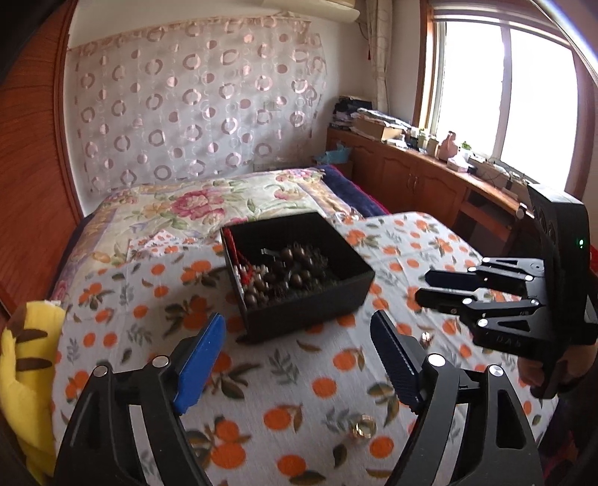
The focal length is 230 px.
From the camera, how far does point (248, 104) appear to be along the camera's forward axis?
5.337ft

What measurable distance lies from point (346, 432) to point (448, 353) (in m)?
0.142

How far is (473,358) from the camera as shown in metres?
0.188

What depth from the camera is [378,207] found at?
1.070 meters

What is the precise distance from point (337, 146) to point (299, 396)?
2.133 m

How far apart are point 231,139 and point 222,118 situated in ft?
0.706

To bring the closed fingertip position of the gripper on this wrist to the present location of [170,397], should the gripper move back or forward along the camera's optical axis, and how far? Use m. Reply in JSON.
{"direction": "back", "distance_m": 0.079}

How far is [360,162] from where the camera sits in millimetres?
1793

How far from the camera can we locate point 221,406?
0.152m

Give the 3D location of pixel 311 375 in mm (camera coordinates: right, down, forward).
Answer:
(12, 107, 184)

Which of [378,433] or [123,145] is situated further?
[123,145]

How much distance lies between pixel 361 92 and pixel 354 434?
8.378 ft

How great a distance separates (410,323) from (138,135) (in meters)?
2.103

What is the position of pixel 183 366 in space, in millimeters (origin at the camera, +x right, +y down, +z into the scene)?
(-40, 39, 66)

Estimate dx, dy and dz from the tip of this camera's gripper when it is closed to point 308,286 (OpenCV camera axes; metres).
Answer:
(0.010, -0.002, 0.103)

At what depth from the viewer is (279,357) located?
196 millimetres

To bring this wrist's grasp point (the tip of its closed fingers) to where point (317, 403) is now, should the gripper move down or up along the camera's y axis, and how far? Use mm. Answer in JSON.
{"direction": "down", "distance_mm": 89}

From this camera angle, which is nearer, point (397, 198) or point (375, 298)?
point (375, 298)

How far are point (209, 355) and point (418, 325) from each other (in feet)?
0.752

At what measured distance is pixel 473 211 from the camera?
3.290ft

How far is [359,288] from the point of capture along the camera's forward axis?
213 mm

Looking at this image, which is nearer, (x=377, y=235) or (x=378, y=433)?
(x=378, y=433)

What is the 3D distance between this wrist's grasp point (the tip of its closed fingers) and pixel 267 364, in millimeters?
91

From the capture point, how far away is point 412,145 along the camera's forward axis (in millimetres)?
1546

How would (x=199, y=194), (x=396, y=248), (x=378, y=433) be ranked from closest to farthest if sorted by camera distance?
(x=378, y=433)
(x=396, y=248)
(x=199, y=194)

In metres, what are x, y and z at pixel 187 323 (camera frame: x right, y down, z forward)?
(-0.116, 0.072, 0.213)

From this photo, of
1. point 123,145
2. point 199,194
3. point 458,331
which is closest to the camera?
point 458,331
